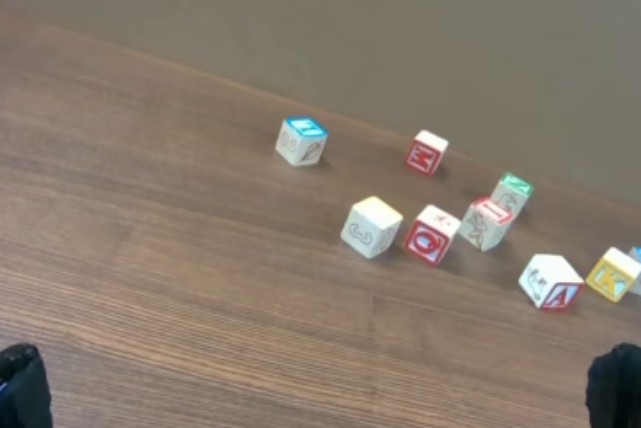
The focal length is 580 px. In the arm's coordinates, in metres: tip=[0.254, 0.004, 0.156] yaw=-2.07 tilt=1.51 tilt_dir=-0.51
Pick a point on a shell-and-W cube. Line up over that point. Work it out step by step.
Shell-and-W cube: at (300, 142)
Going straight down, the gripper lands: below the image
Error right in the image ≈ 0.019 m
Error up in the image ≈ 0.376 m
Image right, in the arm's axes = (cos(yaw), sin(yaw)) = (cos(-2.07), sin(-2.07)) = (-0.479, -0.878)
Image up, in the arm's axes = (-sin(yaw), cos(yaw)) = (0.878, -0.479)
Move = error right × image right + error up × image up = 0.019 × (-0.479, -0.878) + 0.376 × (0.878, -0.479) = (0.321, -0.197) m
New position = tip + move = (0.254, 0.004) + (0.321, -0.197) = (0.575, -0.193) m
Distance to move = √(0.321² + (-0.197)²) = 0.377 m
Lined up before the move (within 0.02 m)? 0.377 ≥ 0.02, so no
